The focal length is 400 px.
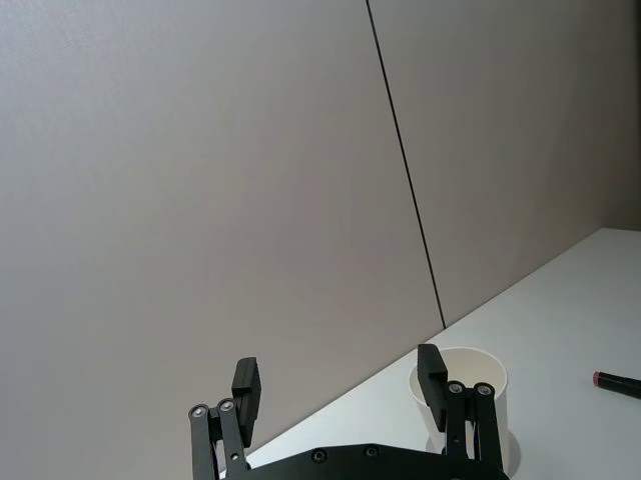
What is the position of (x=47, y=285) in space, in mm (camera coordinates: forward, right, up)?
(365, -256, -48)

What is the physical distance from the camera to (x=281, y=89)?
455mm

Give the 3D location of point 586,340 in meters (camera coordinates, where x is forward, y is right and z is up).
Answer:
(0.510, 0.346, -0.139)

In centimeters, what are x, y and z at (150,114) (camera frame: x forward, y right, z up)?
(39.3, -17.1, 12.0)

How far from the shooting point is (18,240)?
0.350 meters

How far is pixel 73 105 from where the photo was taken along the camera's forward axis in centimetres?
36.1

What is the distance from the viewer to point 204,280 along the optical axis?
439 millimetres

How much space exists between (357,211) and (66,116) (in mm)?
334

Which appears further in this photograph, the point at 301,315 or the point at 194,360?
the point at 301,315

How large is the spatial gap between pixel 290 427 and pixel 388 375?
0.151 metres

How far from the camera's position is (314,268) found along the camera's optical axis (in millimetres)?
504

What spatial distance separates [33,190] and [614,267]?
31.61 inches

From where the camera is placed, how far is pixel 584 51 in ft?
2.171

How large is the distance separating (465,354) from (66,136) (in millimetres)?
431

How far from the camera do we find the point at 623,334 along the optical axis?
50.6 cm

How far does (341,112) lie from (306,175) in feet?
0.300

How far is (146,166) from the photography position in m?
0.397

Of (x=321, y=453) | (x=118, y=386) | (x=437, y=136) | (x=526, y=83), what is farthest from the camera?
(x=526, y=83)

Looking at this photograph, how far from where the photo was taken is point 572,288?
0.617 m

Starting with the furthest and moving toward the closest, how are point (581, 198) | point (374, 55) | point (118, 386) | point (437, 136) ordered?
point (581, 198) > point (437, 136) > point (374, 55) > point (118, 386)

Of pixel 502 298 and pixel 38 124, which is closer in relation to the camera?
pixel 38 124

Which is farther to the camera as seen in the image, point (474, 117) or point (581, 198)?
point (581, 198)

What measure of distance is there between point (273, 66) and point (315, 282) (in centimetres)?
26.4
